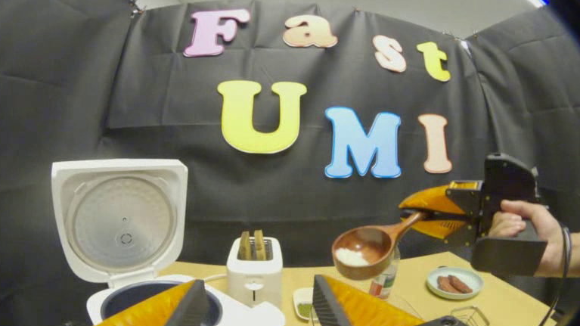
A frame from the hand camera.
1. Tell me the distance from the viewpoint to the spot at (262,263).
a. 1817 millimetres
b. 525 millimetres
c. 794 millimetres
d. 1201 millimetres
b
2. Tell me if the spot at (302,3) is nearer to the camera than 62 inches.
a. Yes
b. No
a
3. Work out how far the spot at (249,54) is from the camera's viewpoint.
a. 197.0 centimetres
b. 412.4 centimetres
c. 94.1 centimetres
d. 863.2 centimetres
c
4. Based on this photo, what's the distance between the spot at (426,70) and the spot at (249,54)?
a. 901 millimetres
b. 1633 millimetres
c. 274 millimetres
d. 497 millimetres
a
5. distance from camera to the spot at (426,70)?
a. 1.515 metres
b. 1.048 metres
b
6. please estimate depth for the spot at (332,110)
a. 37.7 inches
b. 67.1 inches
a
